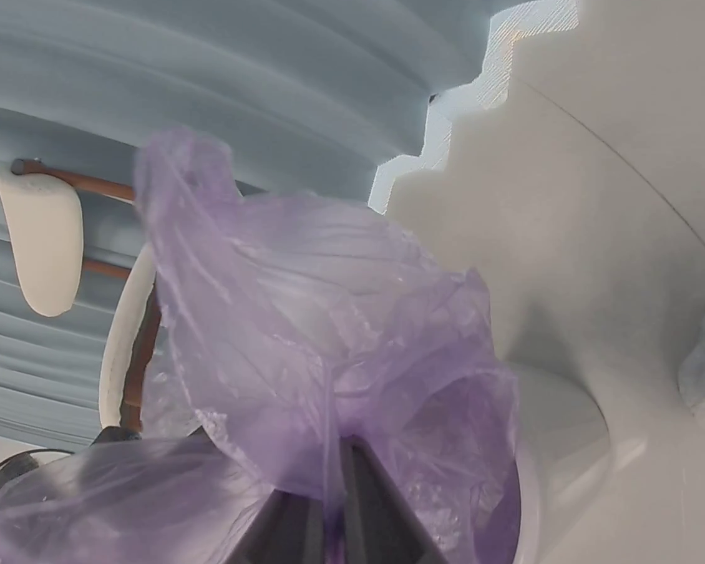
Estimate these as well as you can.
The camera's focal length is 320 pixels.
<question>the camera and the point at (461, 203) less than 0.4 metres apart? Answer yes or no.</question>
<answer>No</answer>
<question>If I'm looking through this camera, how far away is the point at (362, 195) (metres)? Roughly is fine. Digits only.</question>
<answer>0.70</answer>
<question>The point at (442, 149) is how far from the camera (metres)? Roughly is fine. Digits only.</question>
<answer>0.56</answer>
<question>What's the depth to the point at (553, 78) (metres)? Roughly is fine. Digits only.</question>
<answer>0.38</answer>
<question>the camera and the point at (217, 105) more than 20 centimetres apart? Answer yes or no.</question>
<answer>Yes</answer>
